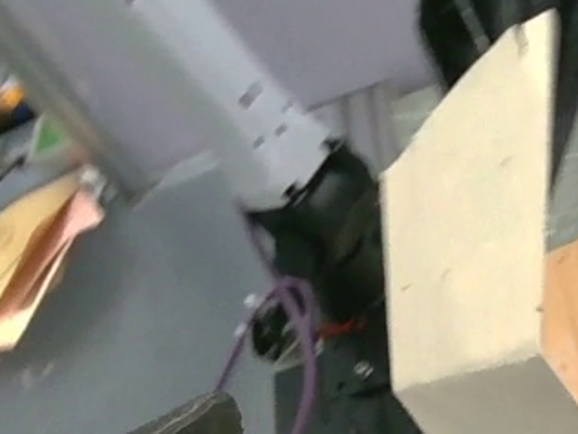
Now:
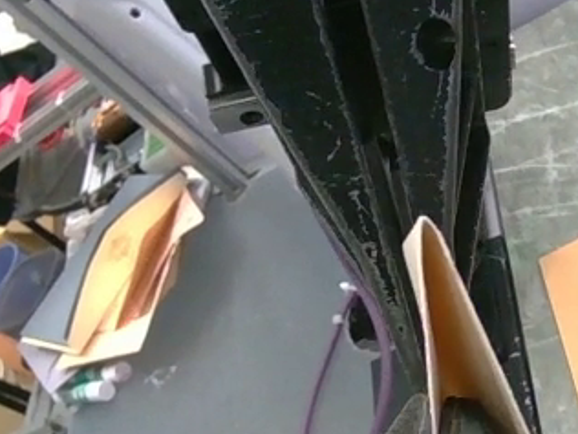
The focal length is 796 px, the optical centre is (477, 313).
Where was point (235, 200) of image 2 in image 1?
[132, 207]
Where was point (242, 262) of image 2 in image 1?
[135, 269]
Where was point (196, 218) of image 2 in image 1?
[92, 218]
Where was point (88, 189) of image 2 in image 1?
out of view
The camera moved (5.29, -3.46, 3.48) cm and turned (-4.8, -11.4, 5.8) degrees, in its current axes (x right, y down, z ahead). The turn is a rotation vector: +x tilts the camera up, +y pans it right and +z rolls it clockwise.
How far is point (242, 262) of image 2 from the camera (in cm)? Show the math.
Same point in image 1: (135, 269)
Lens distortion: small
Corrected for the turn = (135, 269) rotated by (4.8, 11.4, -5.8) degrees = (303, 232)
Shift in x = 303 − 242 = 61 px
Pixels from centre = 303 − 477 = -174 px
Depth = (focal length × move right − pixels from centre × move ahead) / shift = (796 × 5.29 − (-174) × 3.48) / 61 = (4210.84 − (-605.52)) / 61 = 4816.36 / 61 = 79.0 cm
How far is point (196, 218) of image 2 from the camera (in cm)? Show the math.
Same point in image 1: (92, 218)
Lens distortion: small
Corrected for the turn = (92, 218) rotated by (4.8, 11.4, -5.8) degrees = (259, 188)
Shift in x = 259 − 196 = 63 px
Pixels from centre = 259 − 477 = -218 px
Depth = (focal length × move right − pixels from centre × move ahead) / shift = (796 × 5.29 − (-218) × 3.48) / 63 = (4210.84 − (-758.64)) / 63 = 4969.48 / 63 = 78.9 cm
